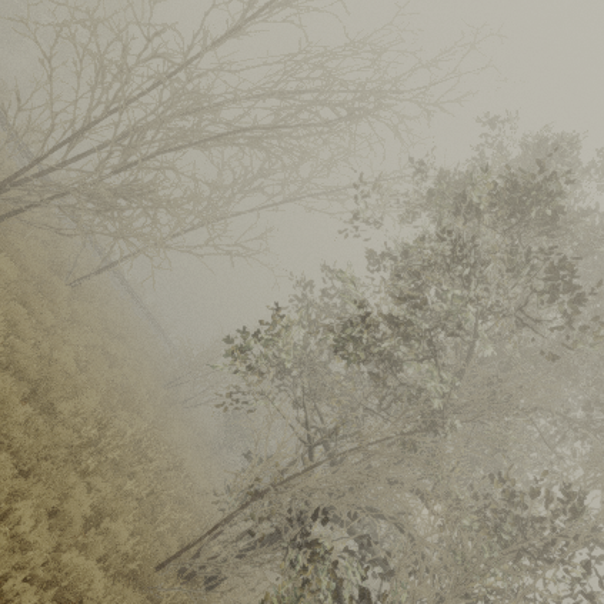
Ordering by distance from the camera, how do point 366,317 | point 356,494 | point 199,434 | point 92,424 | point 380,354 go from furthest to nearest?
point 199,434
point 92,424
point 356,494
point 380,354
point 366,317

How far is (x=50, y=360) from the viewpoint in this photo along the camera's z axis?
1076 centimetres

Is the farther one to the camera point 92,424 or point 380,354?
point 92,424

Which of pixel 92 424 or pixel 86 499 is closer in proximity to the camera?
pixel 86 499

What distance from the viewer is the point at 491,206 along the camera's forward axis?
26.2 feet

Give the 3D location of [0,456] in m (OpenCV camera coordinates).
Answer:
(-4.04, 2.11, 6.77)

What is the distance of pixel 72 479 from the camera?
734 cm

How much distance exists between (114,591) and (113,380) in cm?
975

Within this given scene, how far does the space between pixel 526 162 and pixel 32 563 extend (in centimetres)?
1348

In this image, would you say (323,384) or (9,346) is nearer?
(9,346)

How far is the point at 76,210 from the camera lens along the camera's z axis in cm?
1350

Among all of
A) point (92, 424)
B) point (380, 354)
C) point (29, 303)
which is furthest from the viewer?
point (29, 303)

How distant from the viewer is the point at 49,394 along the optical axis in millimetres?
9293

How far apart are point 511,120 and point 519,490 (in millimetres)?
10493

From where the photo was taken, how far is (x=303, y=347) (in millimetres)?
13548

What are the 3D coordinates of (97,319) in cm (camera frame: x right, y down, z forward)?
(-708, 61, 1718)

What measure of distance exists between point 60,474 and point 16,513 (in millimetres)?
2277

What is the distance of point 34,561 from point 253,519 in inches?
156

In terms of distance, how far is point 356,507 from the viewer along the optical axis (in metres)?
10.9

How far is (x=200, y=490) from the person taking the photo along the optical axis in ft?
62.7
